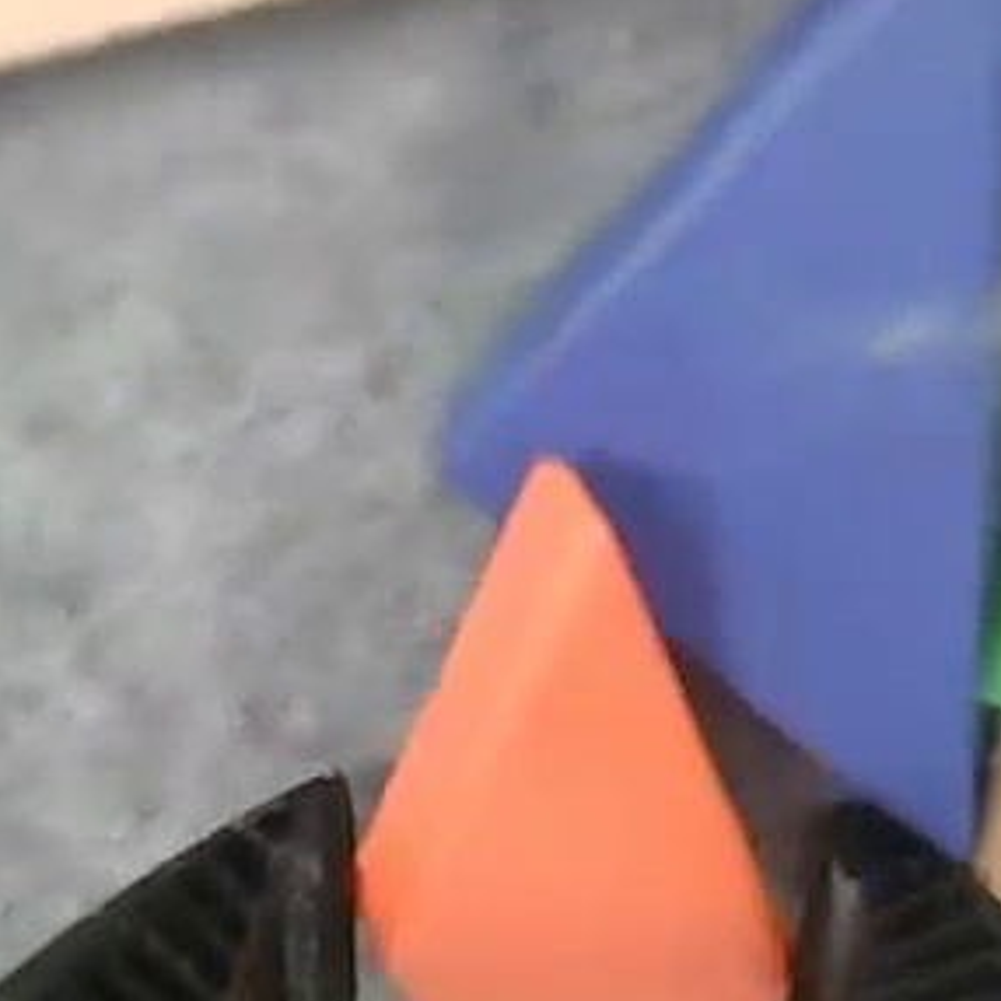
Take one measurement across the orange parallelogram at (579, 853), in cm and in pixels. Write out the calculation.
Real span: about 2.6 cm
Endpoints: (375, 942), (725, 790)
Span in pixels = sqrt((725 - 375)^2 + (942 - 790)^2) = 382 px
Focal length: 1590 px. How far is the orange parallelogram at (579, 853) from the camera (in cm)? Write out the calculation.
Distance from the camera = focal length * real span / span in pixels = 1590 * 2.6 / 382 = 10.8 cm
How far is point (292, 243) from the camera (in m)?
0.103
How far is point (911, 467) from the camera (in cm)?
9.8
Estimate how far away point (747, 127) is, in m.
0.090
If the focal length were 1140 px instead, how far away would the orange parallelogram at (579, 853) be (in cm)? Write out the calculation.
Distance from the camera = focal length * real span / span in pixels = 1140 * 2.6 / 382 = 7.8 cm
